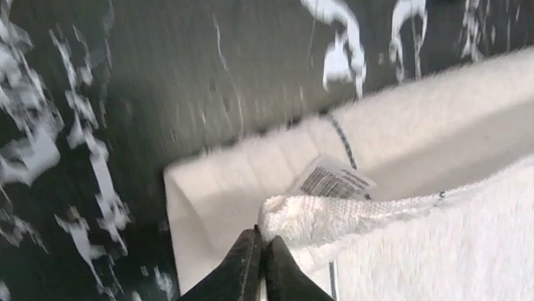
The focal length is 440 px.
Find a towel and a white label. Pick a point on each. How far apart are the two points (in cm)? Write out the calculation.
Towel: pixel (437, 131), depth: about 21.8 cm
White label: pixel (331, 180), depth: about 20.6 cm
Gap in the image plane: about 6.1 cm
Depth gap = 21.8 - 20.6 = 1.2 cm
Straight-line distance = sqrt(gap in the image plane^2 + depth gap^2) = sqrt(6.1^2 + 1.2^2) = 6.2 cm
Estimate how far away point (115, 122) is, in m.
0.176
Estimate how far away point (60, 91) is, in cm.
16.9
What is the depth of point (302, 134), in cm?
20.0
